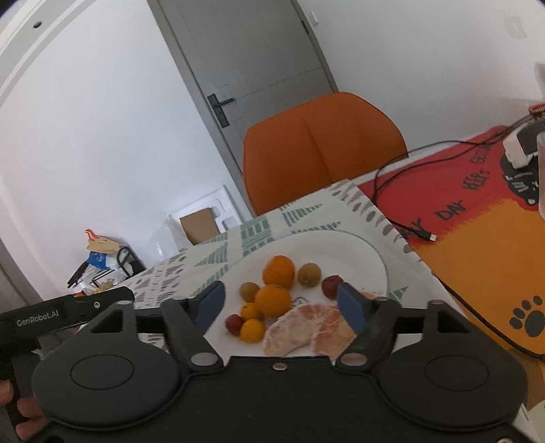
Input: In this picture, how far from the camera is pixel (298, 28)? Use m. Leave out the unit.
Output: 1.275
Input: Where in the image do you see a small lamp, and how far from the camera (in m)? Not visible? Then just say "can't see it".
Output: can't see it
Input: plate visible?
Output: Yes.
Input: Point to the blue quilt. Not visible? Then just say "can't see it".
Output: can't see it
Input: Tell me the distance from the viewpoint to pixel (332, 339). Use m. Leave out the unit.
Output: 0.183
